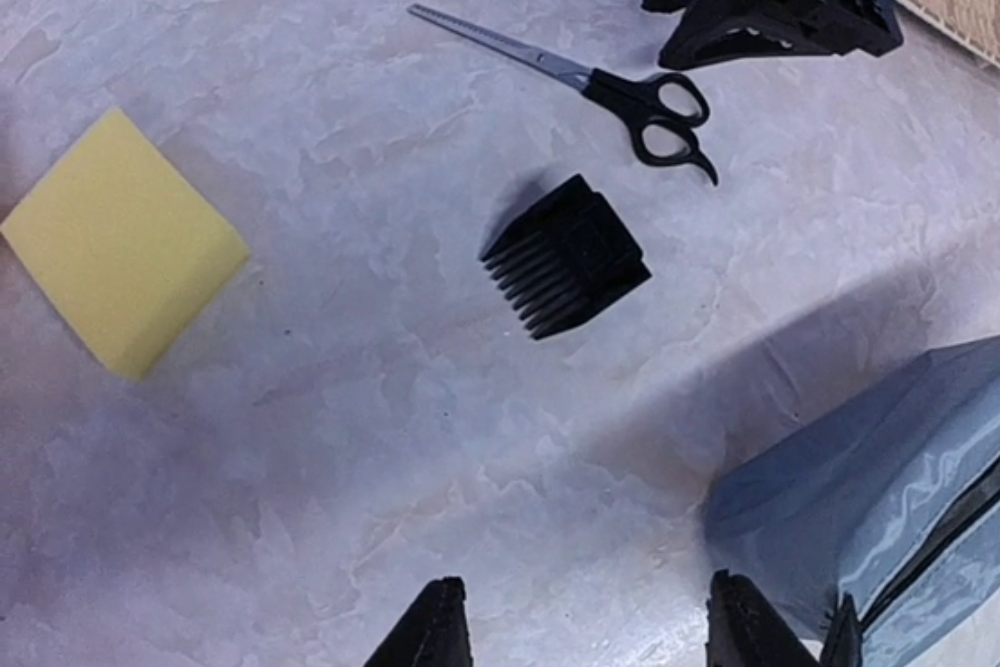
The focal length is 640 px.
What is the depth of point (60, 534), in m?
0.180
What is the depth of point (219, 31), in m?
0.253
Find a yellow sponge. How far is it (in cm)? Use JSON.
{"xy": [122, 244], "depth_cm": 19.0}
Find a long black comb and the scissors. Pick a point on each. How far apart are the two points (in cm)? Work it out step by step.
Long black comb: at (568, 257), depth ≈ 25.3 cm
Scissors: at (637, 103), depth ≈ 28.9 cm
Gap in the image plane ≈ 8.0 cm
Depth gap = 28.9 - 25.3 = 3.6 cm
Total distance = sqrt(gap in the image plane^2 + depth gap^2) = sqrt(8.0^2 + 3.6^2) = 8.8 cm
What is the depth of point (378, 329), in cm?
23.7
